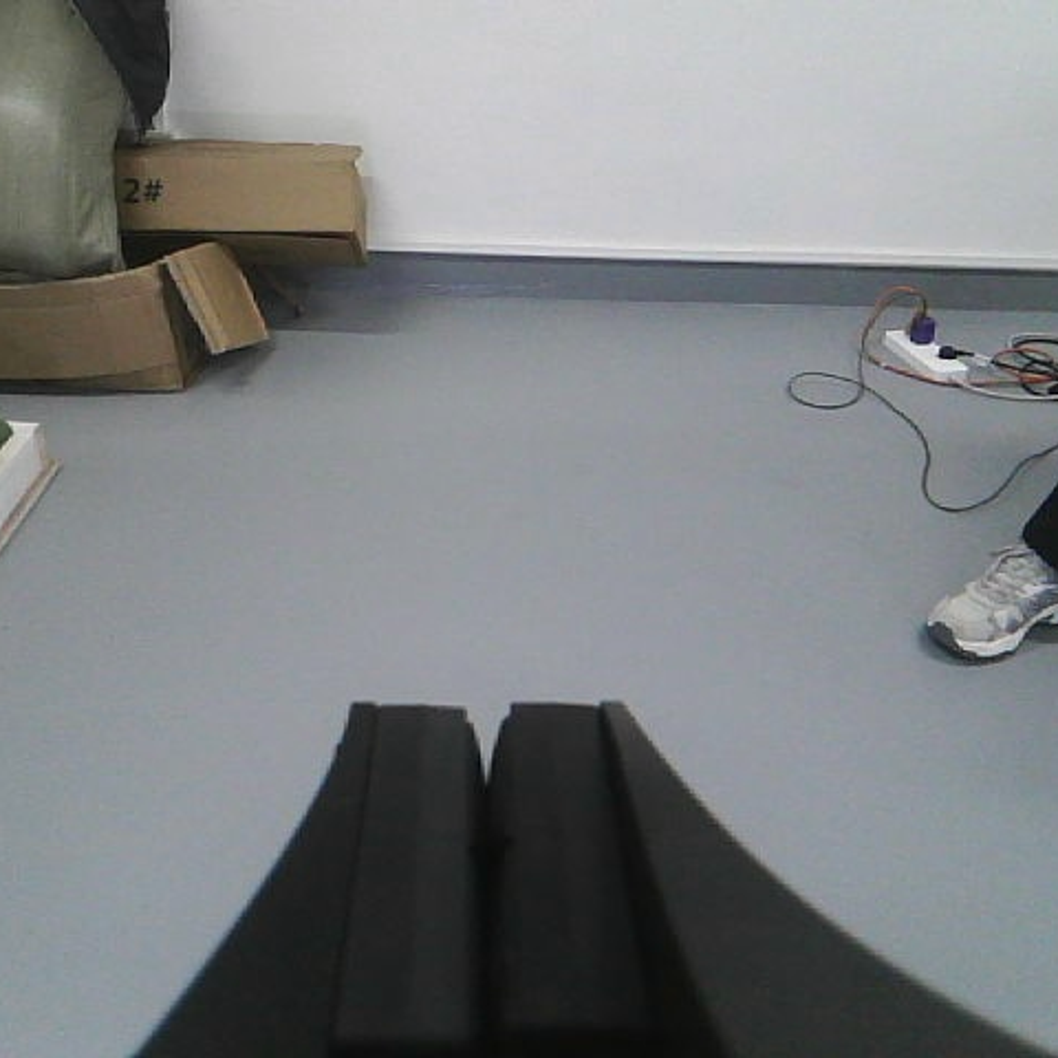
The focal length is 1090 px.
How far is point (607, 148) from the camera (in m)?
2.463
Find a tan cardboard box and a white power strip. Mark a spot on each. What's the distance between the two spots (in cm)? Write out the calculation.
Tan cardboard box: at (283, 203), depth ≈ 225.5 cm
White power strip: at (920, 358), depth ≈ 234.6 cm
Gap across the image ≈ 137.8 cm
Depth gap = 234.6 - 225.5 = 9.1 cm
Distance = sqrt(gap across the image^2 + depth gap^2) = sqrt(137.8^2 + 9.1^2) = 138.1 cm
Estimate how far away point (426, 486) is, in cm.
191.4
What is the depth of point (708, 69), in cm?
235.8
